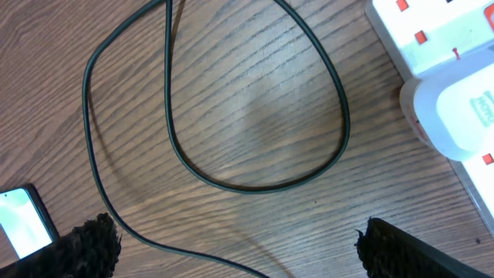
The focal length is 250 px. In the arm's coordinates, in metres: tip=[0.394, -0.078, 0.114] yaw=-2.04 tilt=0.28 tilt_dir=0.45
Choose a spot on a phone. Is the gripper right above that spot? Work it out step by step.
Phone: pixel (28, 228)
Going straight down, the gripper lands at: (277, 143)
Offset right in the picture ≈ -0.296 m
Offset up in the picture ≈ -0.128 m
Picture right, in the arm's axes = (cos(yaw), sin(yaw)) = (cos(-2.04), sin(-2.04)) = (-0.452, -0.892)
Picture up, in the arm's axes = (-sin(yaw), cos(yaw)) = (0.892, -0.452)
Move = offset right * picture right + offset up * picture up = -0.296 * (-0.452, -0.892) + (-0.128) * (0.892, -0.452) = (0.020, 0.322) m
Target = tip + move = (0.394, -0.078) + (0.020, 0.322) = (0.414, 0.244) m
Distance to move = sqrt(0.020^2 + 0.322^2) = 0.323 m
Lined up (within 0.02 m)? 0.323 >= 0.02, so no
